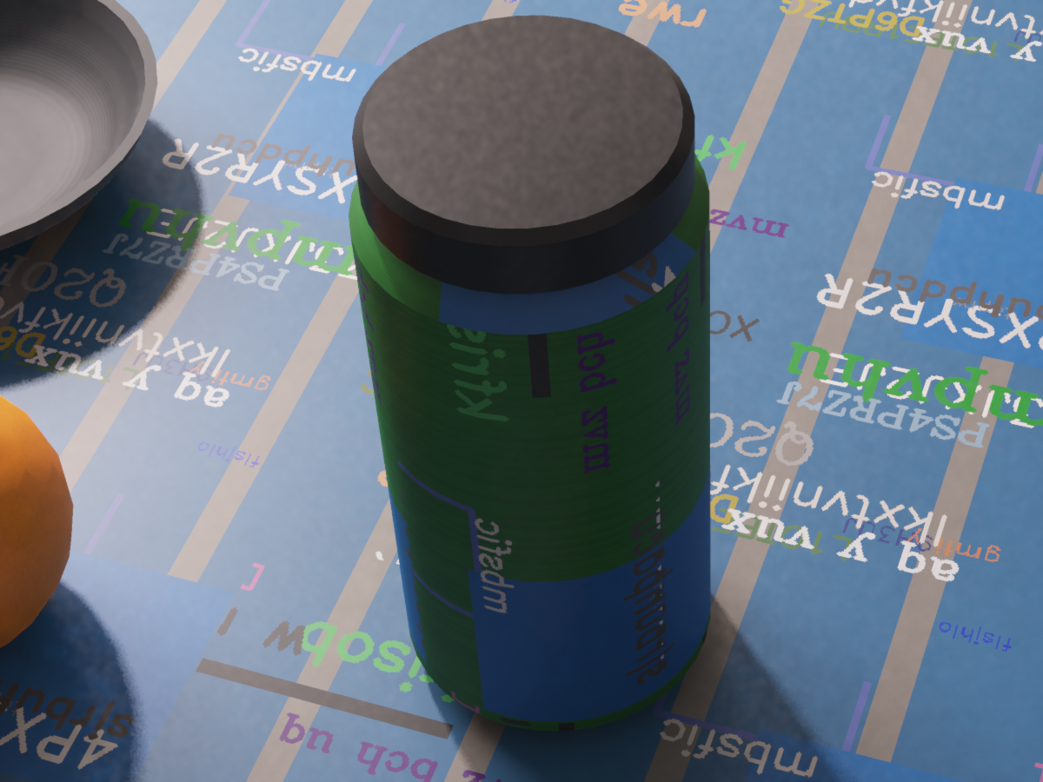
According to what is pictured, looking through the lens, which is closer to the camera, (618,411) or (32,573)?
(618,411)

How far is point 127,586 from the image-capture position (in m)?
0.540

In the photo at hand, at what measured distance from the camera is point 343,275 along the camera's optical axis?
600 mm

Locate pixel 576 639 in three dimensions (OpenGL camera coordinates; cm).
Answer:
(1.1, -4.7, -47.9)

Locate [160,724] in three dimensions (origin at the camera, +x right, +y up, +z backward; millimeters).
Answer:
(-74, -68, -515)

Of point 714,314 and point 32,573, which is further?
point 714,314

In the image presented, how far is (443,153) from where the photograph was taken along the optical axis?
1.371 feet

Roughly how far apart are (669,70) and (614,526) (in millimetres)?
85

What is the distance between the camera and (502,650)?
0.483m

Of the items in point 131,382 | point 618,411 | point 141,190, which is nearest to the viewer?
point 618,411

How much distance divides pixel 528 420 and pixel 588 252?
3.8 centimetres

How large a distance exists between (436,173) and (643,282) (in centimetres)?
3.9

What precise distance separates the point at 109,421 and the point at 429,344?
167 mm

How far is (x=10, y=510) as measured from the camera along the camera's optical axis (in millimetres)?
498

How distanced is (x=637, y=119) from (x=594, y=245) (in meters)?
0.026

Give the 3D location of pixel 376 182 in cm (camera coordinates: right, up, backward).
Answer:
(-2.4, 3.4, -41.5)

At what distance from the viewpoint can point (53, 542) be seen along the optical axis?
1.666 ft

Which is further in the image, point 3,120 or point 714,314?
point 3,120

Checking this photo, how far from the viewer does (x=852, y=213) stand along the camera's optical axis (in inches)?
23.80

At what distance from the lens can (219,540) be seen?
54.7cm

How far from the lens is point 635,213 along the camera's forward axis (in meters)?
0.408

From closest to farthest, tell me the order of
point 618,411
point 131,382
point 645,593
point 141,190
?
point 618,411
point 645,593
point 131,382
point 141,190
